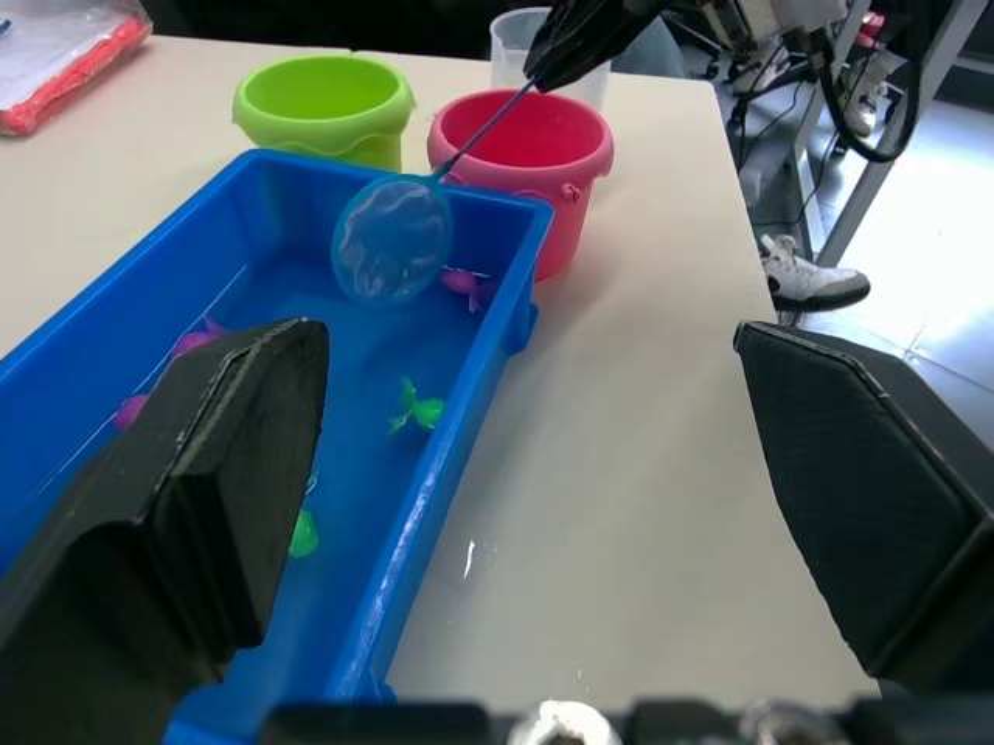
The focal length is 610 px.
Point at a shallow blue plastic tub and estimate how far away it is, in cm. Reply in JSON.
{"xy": [239, 259], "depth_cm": 36.7}
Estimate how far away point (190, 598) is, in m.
0.062
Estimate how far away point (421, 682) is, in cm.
24.4
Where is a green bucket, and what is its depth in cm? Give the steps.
Pixel: (347, 123)
Opposite edges: (238, 88), (408, 119)
Span in pixels = sqrt((408 - 238)^2 + (119 - 88)^2) = 173 px
Real span ≈ 11.3 cm
Distance = focal length * real span / span in pixels = 610 * 11.3 / 173 = 39.8 cm
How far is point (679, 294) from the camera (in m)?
0.418
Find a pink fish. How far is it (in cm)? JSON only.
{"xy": [460, 280], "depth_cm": 37.3}
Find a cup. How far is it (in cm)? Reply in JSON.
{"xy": [550, 146], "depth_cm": 41.3}
